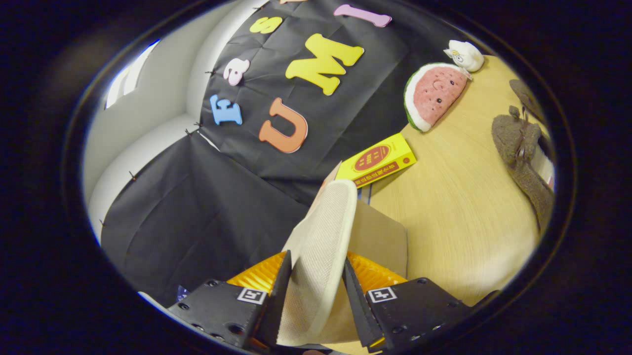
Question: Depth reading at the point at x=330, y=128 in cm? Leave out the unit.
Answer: 78.7

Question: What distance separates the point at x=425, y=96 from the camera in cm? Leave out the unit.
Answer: 30.5

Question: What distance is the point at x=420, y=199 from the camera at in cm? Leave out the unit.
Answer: 28.9

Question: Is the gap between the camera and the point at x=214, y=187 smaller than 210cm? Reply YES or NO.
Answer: YES

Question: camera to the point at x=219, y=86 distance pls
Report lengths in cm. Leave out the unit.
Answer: 76.2

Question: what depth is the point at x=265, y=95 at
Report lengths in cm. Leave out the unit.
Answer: 76.2

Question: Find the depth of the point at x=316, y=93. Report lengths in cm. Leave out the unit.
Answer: 68.9

